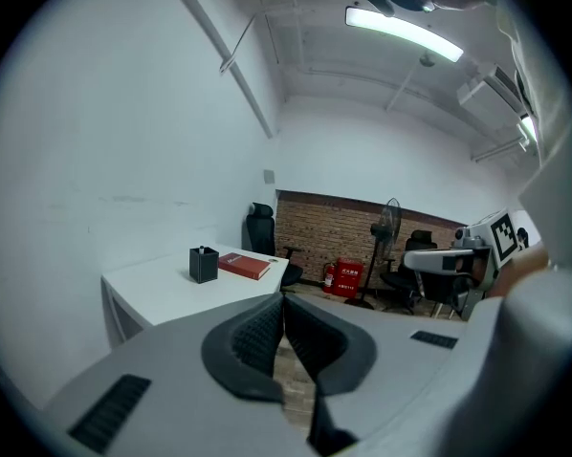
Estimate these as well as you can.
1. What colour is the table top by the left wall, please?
White
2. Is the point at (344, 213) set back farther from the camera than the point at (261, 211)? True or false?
true
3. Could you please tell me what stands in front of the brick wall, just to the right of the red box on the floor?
A black standing fan
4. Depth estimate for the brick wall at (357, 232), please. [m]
2.1 m
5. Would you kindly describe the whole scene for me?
This is a wide-angle view of an indoor room with pale walls, a brick section at the back and a bright light on the ceiling. A table on the left holds a couple of items, and there are office chairs and other equipment towards the back. Parts of the gripper are visible in the foreground.
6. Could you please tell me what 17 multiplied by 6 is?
17 multiplied by 6 is 102.
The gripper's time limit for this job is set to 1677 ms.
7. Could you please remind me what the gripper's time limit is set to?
1677 ms
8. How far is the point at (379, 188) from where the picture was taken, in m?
1.9 m
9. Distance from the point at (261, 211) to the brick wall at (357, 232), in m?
1.5 m
